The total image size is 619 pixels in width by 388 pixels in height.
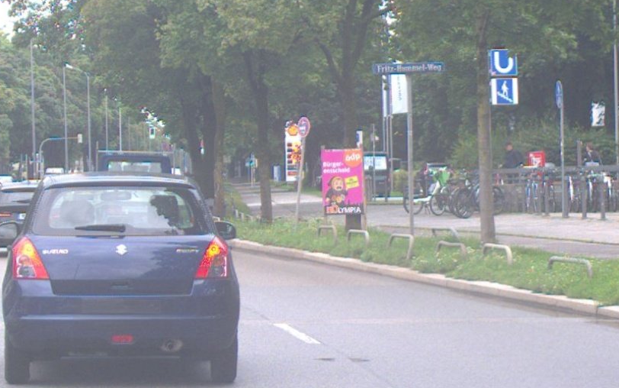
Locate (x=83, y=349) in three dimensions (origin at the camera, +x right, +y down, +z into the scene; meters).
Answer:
(-1.52, 1.03, 17.50)

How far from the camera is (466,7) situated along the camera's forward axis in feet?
135

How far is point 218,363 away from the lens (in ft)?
59.5

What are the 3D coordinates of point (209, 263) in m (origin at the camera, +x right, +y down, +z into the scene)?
(-0.68, 0.46, 17.65)

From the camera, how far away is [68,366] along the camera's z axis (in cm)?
1772

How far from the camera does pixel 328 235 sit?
50.5 metres

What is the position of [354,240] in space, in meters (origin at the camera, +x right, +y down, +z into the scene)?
(0.80, 0.83, 46.79)

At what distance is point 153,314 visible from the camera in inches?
687

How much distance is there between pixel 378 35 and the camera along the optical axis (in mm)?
49765

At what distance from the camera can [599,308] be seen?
92.5ft

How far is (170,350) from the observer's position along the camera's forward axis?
17417 millimetres

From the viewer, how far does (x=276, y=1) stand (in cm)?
5712
